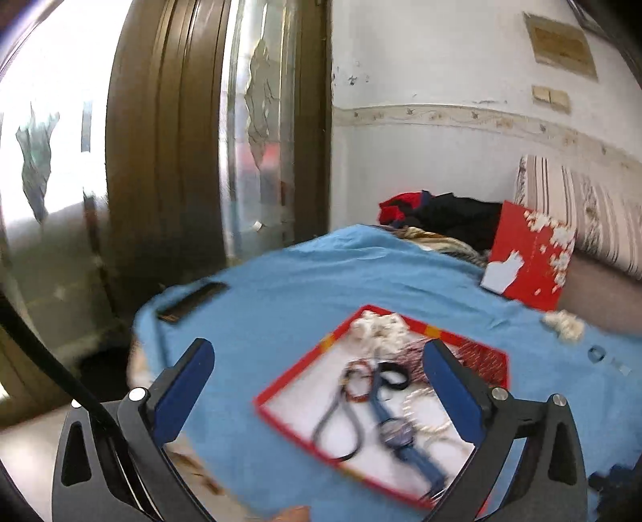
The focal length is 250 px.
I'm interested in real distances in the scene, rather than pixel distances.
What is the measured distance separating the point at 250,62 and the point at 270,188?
561 mm

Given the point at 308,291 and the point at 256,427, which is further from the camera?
the point at 308,291

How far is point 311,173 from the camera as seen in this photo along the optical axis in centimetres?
110.0

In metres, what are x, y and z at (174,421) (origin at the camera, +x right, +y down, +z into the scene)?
(-0.051, 0.054, 0.064)

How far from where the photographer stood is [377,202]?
1140 millimetres

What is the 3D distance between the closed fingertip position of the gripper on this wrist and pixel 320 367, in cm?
20.0

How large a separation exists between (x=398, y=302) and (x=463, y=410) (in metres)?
0.417

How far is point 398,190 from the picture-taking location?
104.6 cm

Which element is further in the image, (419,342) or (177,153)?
(177,153)

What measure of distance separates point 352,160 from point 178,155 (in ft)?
2.749

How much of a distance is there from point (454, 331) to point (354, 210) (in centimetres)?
96.7

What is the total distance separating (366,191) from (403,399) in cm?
107.2

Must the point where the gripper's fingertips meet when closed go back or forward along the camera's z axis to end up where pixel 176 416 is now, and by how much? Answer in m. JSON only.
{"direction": "back", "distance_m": 0.065}

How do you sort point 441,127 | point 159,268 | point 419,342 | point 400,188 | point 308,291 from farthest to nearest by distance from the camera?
point 400,188 → point 441,127 → point 159,268 → point 308,291 → point 419,342

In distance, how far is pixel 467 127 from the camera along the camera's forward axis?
2.422 ft

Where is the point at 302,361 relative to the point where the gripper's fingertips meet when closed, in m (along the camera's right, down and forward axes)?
(-0.020, 0.078, 0.155)

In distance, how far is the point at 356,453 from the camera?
194mm

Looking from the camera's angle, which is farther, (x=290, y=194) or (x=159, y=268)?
(x=290, y=194)

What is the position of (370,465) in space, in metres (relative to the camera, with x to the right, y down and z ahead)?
(0.050, 0.192, 0.180)

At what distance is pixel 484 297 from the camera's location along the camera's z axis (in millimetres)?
486

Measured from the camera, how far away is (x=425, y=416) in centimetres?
22.9

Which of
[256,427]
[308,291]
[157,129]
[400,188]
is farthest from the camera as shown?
[400,188]

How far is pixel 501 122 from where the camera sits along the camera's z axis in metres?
0.631

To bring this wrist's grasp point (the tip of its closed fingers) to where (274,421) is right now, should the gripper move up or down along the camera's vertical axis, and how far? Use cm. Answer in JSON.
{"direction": "down", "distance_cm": 11.5}

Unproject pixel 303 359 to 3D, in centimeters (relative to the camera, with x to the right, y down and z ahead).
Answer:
(-1.8, 10.9, 28.6)

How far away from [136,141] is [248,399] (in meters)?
0.767

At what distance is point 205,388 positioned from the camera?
26.6 cm
